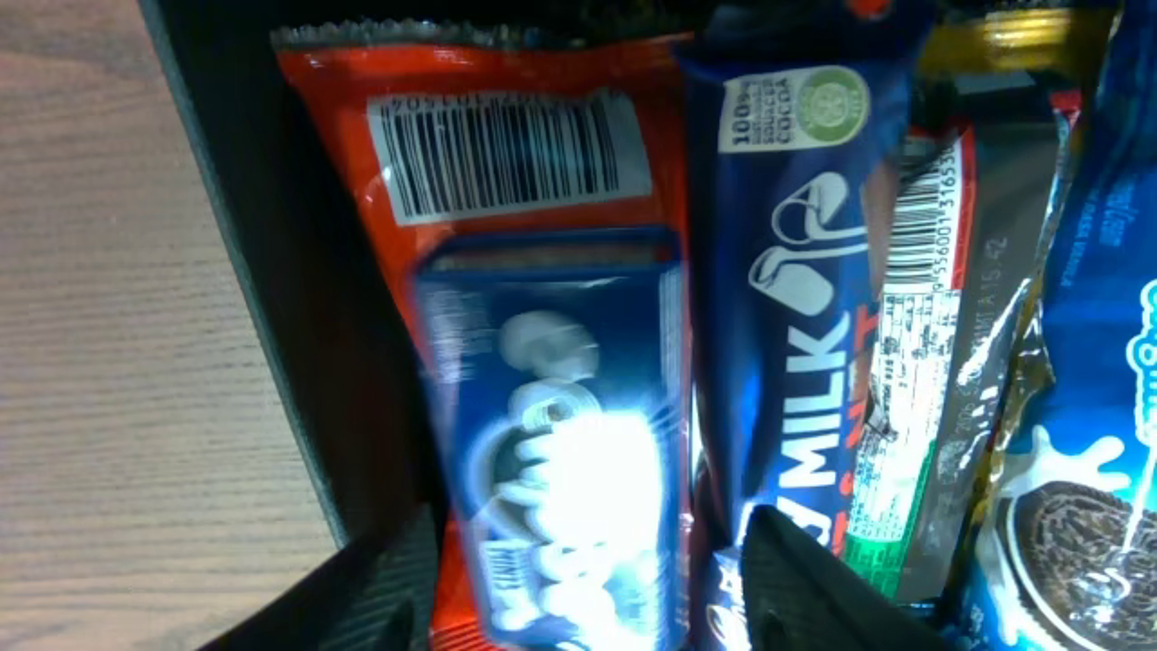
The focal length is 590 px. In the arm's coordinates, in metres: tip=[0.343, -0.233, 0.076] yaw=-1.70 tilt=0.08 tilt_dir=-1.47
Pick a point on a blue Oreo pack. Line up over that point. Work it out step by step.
Blue Oreo pack: pixel (1062, 570)
Where the gripper would land: (576, 520)
Error right in the image ≈ 0.106 m
Error up in the image ≈ -0.030 m
Image right, in the arm's axes = (cos(yaw), sin(yaw)) = (cos(-1.70), sin(-1.70)) = (-0.129, -0.992)
Image up, in the arm's axes = (-sin(yaw), cos(yaw)) = (0.992, -0.129)
Move = error right × image right + error up × image up = 0.106 × (-0.129, -0.992) + (-0.030) × (0.992, -0.129) = (-0.043, -0.101) m
Goal = tip + move = (0.343, -0.233) + (-0.043, -0.101) = (0.300, -0.334) m
Length of the move = √((-0.043)² + (-0.101)²) = 0.110 m
Lined up already (within 0.02 m)? 0.110 ≥ 0.02, so no
